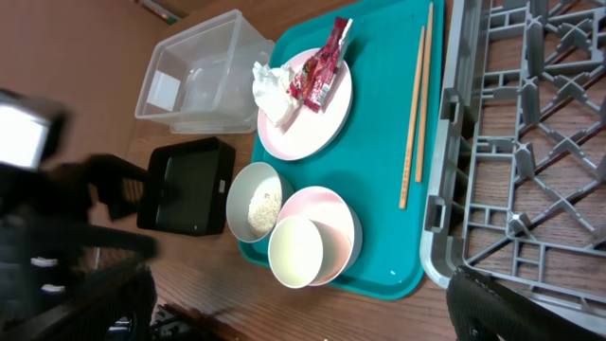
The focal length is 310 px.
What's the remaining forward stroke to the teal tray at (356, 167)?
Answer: I'd say 30.9 cm.
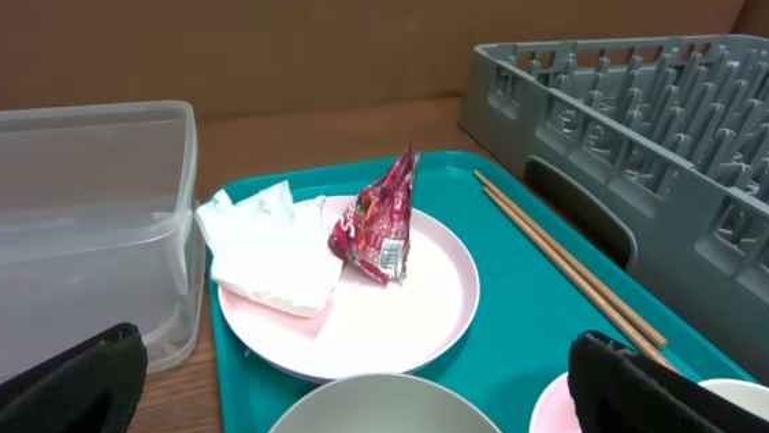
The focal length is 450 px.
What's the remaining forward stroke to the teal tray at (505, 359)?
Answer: I'd say 14.0 cm.
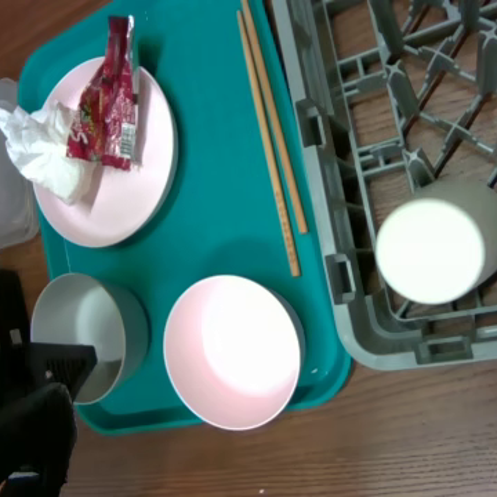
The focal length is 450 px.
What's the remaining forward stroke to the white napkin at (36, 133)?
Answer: I'd say 36.6 cm.
